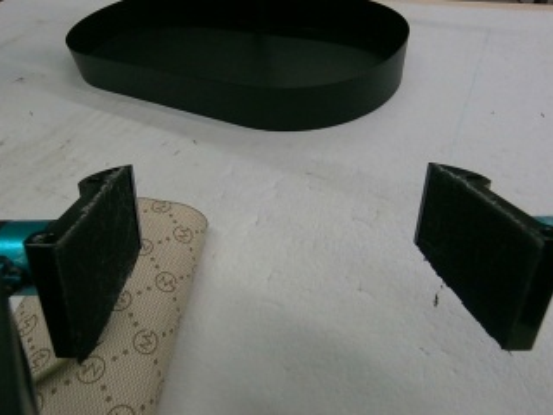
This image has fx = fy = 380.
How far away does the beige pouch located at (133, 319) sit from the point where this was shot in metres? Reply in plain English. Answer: In this image, the depth of the beige pouch located at (133, 319) is roughly 0.124 metres.
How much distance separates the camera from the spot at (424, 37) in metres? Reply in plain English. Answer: The spot at (424, 37) sits 0.319 metres from the camera.
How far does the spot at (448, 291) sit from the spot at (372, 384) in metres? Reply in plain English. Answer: Between the spot at (372, 384) and the spot at (448, 291), the distance is 0.050 metres.
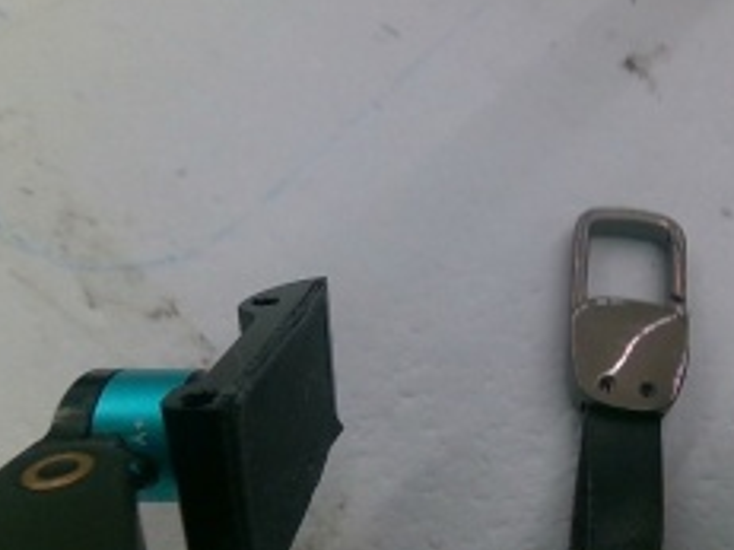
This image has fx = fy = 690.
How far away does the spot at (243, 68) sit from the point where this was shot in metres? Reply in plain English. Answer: In this image, the depth of the spot at (243, 68) is roughly 0.171 metres.
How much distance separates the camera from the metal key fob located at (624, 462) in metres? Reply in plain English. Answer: The metal key fob located at (624, 462) sits 0.102 metres from the camera.
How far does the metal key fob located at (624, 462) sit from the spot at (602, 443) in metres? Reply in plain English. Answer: Between the spot at (602, 443) and the metal key fob located at (624, 462), the distance is 0.005 metres.
